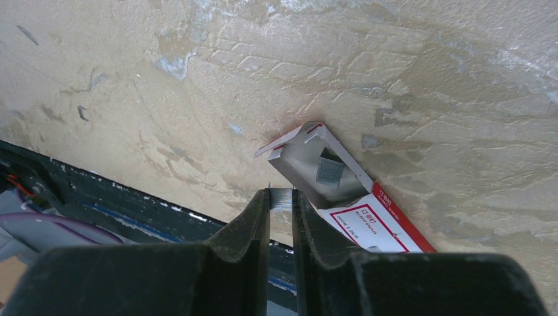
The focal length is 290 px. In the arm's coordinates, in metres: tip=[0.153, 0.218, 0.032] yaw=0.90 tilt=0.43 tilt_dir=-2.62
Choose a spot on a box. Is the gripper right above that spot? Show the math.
Box: at (310, 158)
Where the gripper would land: (300, 178)
Gap right in the image ~ 0.005 m
Gap up in the image ~ 0.016 m
Image right, in the arm's axes = (cos(yaw), sin(yaw)) = (cos(0.90), sin(0.90)) = (0.622, 0.783)
Image up, in the arm's axes = (-sin(yaw), cos(yaw)) = (-0.783, 0.622)
Move = gap right * image right + gap up * image up = 0.005 * (0.622, 0.783) + 0.016 * (-0.783, 0.622) = (-0.009, 0.014) m
Goal = tip + move = (0.153, 0.218) + (-0.009, 0.014) = (0.144, 0.232) m
Length of the move = sqrt((-0.009)**2 + 0.014**2) = 0.017 m
Lined up (within 0.02 m)? 0.017 < 0.02, so yes
